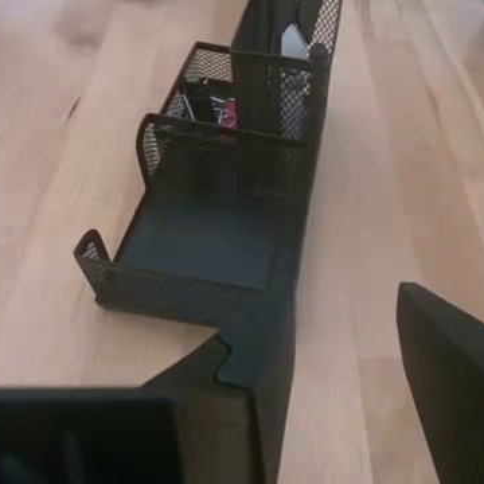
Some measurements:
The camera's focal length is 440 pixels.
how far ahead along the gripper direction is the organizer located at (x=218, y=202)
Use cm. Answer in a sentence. For the fingertips to be even with the organizer located at (x=218, y=202), the arm must advance 17.3 centimeters.
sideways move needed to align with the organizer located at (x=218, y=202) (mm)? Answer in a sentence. The arm's lateral step to align the jaws with the organizer located at (x=218, y=202) is 67 millimeters left.
